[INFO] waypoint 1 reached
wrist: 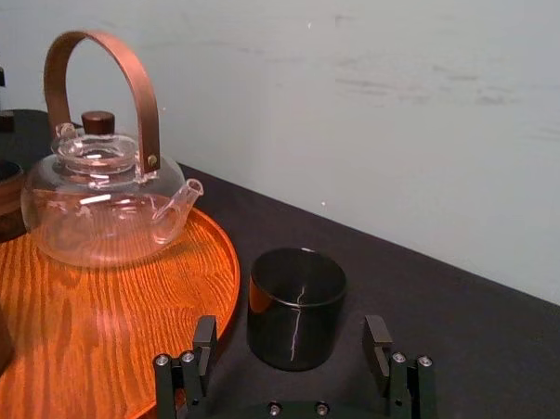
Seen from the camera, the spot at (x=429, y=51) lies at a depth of 348 mm.
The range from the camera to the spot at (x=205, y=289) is 311 mm.
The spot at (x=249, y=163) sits 517 mm from the camera.
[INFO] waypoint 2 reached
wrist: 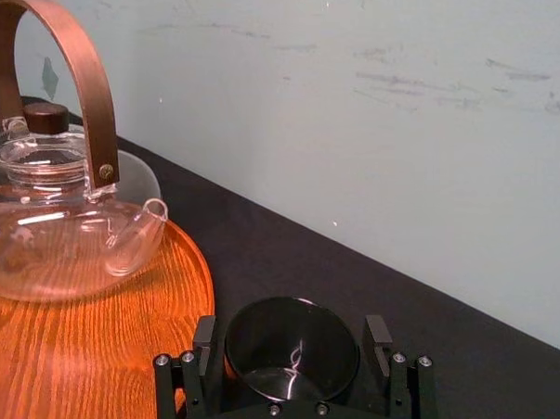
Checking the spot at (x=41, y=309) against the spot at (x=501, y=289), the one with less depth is the spot at (x=41, y=309).
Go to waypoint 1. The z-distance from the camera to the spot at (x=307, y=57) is 418 mm.
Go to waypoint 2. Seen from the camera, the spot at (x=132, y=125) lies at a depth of 576 mm.
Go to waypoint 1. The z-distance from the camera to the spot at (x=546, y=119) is 316 mm.
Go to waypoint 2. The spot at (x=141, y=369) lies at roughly 219 mm from the camera.
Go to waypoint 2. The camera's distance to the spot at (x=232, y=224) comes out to 399 mm.
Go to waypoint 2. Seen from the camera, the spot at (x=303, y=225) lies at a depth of 417 mm.
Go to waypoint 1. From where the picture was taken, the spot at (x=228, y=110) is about 509 mm away.
